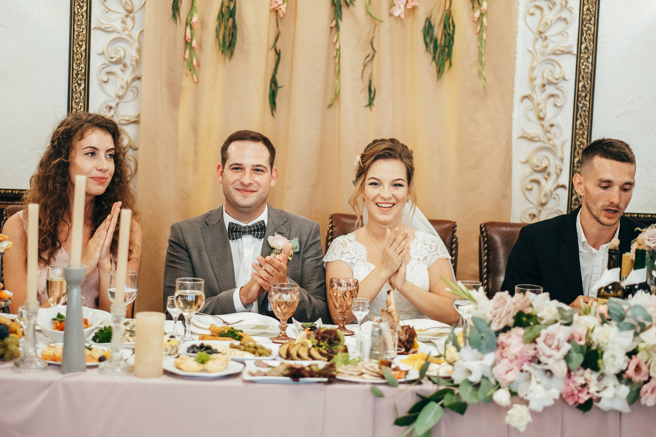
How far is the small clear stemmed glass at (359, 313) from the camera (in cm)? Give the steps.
Endpoints: (362, 297), (359, 331)
Physical size ~ 9.5 cm
Apparent size = sqrt((362 - 359)**2 + (331 - 297)**2) = 34 px
Focal length ~ 1530 px
Depth = focal length * physical size / apparent size = 1530 * 9.5 / 34 = 427.5 cm
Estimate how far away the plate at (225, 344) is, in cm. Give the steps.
Endpoints: (178, 352), (279, 347)
Physical size ~ 26.7 cm
Apparent size = sqrt((279 - 178)**2 + (352 - 347)**2) = 101 px
Depth = focal length * physical size / apparent size = 1530 * 26.7 / 101 = 404.5 cm
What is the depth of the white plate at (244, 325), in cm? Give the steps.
Endpoints: (192, 320), (278, 325)
Physical size ~ 24.7 cm
Apparent size = sqrt((278 - 192)**2 + (325 - 320)**2) = 86 px
Depth = focal length * physical size / apparent size = 1530 * 24.7 / 86 = 439.4 cm
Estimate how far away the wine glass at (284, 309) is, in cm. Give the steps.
Endpoints: (283, 282), (283, 343)
Physical size ~ 17.2 cm
Apparent size = 343 - 282 = 61 px
Depth = focal length * physical size / apparent size = 1530 * 17.2 / 61 = 431.4 cm
